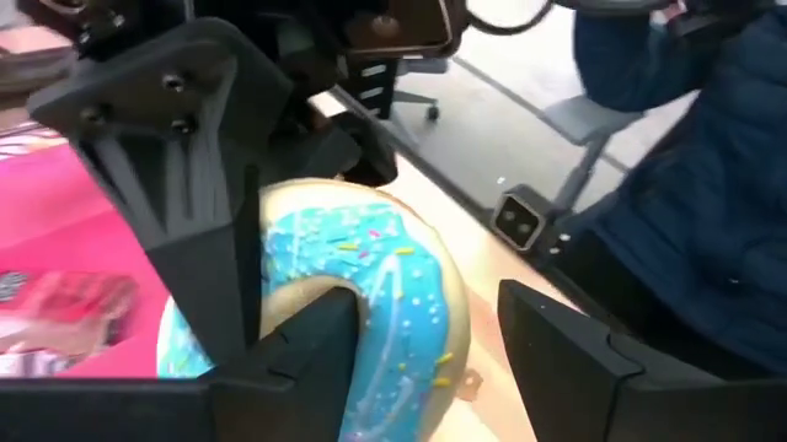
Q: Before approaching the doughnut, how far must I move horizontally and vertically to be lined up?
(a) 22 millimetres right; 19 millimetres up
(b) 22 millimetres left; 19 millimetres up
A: (b) 22 millimetres left; 19 millimetres up
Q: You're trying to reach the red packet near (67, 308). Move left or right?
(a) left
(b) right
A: (a) left
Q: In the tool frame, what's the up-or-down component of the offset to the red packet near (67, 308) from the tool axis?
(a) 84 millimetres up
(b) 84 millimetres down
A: (b) 84 millimetres down
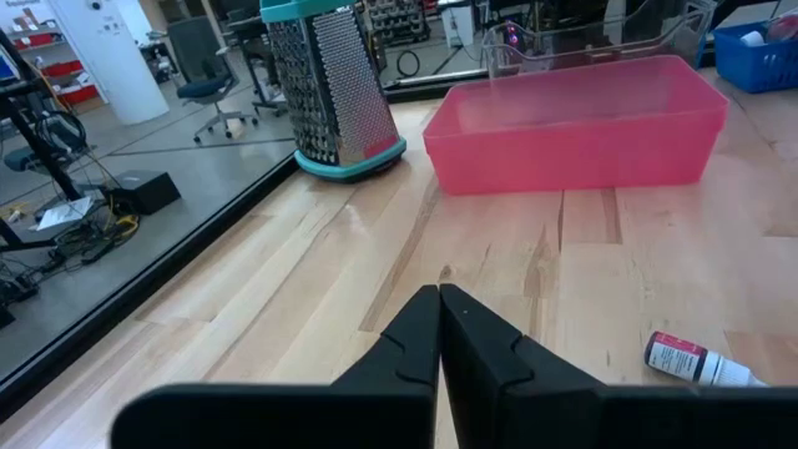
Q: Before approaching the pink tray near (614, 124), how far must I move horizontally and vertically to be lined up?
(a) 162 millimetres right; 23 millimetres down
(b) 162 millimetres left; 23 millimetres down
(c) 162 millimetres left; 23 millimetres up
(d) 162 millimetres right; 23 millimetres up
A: (d) 162 millimetres right; 23 millimetres up
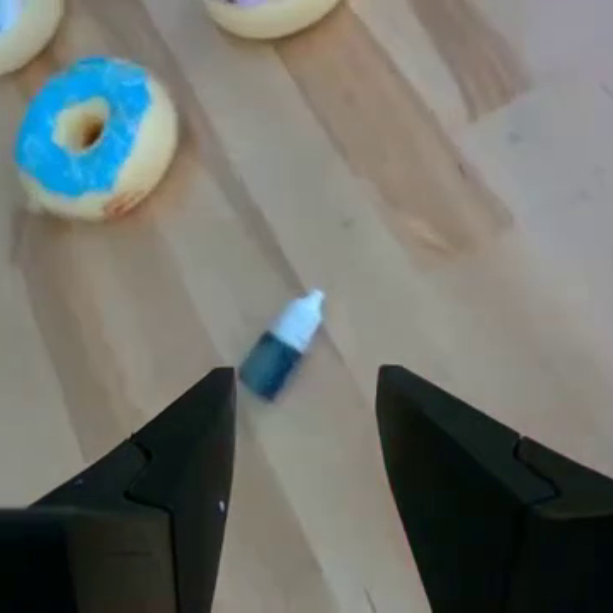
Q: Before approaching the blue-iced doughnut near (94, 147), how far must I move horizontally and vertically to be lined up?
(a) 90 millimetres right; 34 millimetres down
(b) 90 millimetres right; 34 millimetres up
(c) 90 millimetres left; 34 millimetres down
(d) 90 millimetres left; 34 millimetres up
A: (d) 90 millimetres left; 34 millimetres up
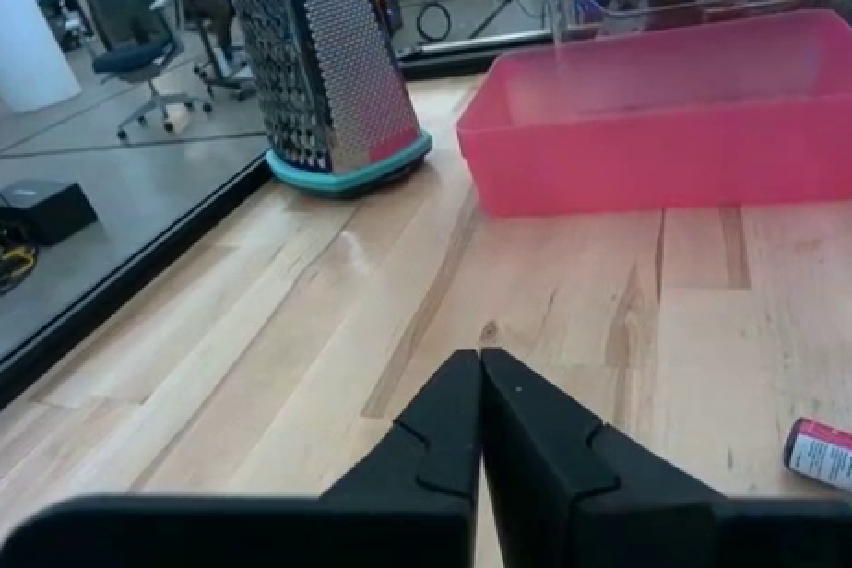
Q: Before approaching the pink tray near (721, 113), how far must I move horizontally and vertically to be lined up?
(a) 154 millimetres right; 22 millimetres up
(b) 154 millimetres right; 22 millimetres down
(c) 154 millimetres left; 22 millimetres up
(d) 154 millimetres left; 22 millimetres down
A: (a) 154 millimetres right; 22 millimetres up
